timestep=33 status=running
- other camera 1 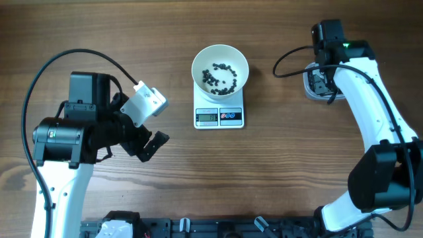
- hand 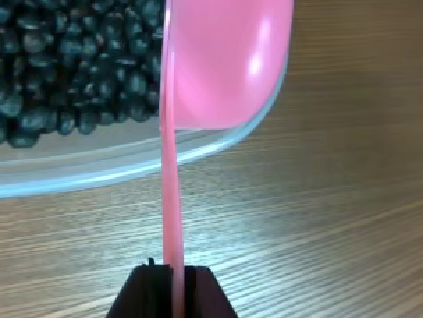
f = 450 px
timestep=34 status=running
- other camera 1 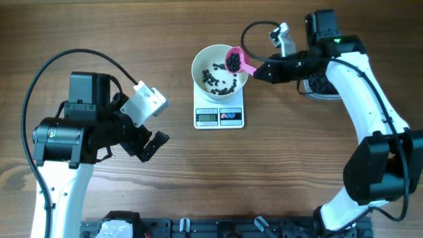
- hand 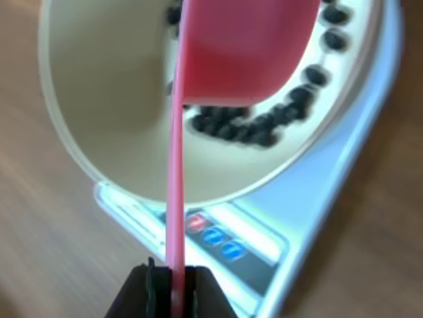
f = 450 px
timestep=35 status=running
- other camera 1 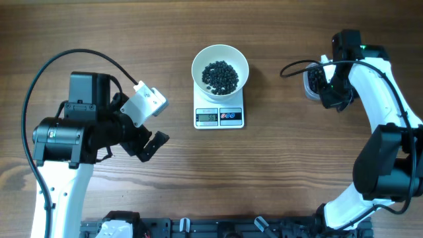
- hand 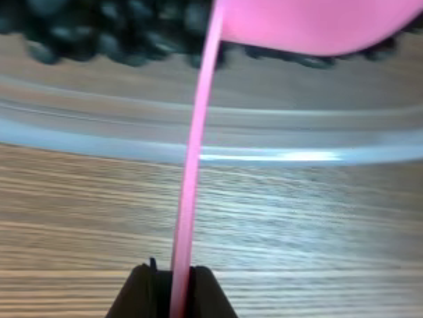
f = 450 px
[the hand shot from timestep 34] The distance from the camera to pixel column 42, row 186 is 39.4 cm.
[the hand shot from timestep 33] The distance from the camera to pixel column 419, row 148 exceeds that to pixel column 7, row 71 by 24.7 cm.
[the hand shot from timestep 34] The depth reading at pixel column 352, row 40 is 19.9 cm.
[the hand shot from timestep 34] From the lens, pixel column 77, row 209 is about 36.8 cm away.
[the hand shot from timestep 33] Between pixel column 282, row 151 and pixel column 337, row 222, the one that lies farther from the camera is pixel column 337, row 222.
